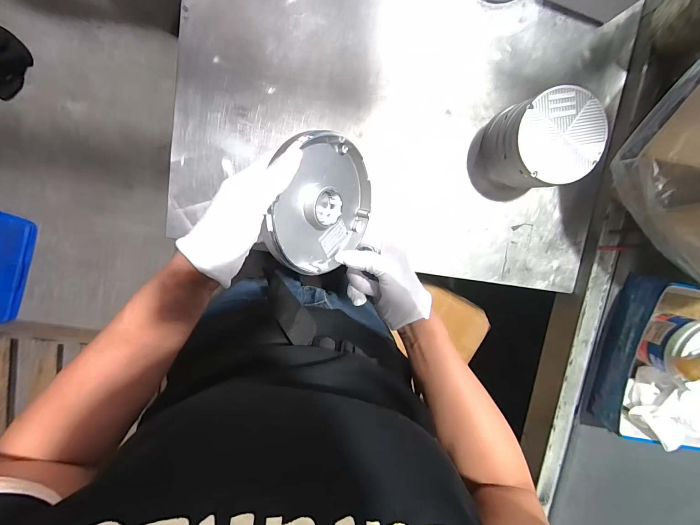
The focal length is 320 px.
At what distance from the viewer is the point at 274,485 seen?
177 millimetres

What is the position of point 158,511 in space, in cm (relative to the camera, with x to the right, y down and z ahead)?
(-9.3, 12.2, 15.4)

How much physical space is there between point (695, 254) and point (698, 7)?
0.383 m

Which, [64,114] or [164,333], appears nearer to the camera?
[164,333]

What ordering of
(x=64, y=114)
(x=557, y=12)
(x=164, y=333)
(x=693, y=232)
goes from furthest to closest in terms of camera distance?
(x=64, y=114)
(x=557, y=12)
(x=693, y=232)
(x=164, y=333)

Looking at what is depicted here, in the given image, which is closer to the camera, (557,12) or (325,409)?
(325,409)

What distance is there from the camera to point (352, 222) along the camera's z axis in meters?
0.374

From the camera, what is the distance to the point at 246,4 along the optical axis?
0.535 metres

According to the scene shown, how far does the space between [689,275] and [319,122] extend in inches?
27.39

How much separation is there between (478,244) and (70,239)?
1.535 metres

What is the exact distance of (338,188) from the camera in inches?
13.56

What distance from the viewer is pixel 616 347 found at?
63.3 cm

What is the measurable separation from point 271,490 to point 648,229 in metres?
0.711

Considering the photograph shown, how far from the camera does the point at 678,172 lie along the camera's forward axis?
0.454 m

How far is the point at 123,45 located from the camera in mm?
1260

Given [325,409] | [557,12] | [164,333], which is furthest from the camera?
[557,12]

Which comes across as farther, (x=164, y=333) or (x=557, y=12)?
(x=557, y=12)

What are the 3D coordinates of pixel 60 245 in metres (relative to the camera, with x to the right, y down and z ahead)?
(-1.168, -0.067, 1.277)

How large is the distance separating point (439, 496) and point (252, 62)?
64.0 centimetres

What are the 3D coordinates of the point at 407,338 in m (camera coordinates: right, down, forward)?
(0.067, 0.088, 0.370)

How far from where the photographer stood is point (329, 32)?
545 mm

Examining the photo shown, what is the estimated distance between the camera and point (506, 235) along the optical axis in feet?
2.070

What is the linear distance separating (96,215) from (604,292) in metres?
1.703
